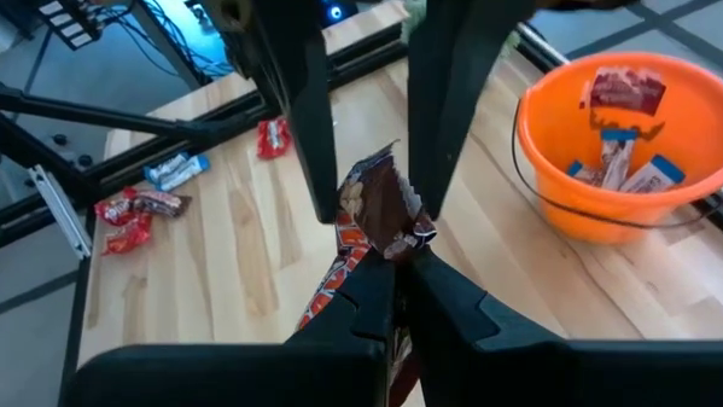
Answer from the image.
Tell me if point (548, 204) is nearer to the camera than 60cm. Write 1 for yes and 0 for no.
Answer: 1
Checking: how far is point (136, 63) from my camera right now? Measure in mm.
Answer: 2756mm.
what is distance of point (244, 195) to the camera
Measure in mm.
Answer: 584mm.
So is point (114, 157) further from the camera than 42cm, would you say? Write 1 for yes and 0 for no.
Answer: 1
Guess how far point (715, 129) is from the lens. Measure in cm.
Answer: 31.5cm.
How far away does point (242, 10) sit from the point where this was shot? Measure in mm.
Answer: 111mm.
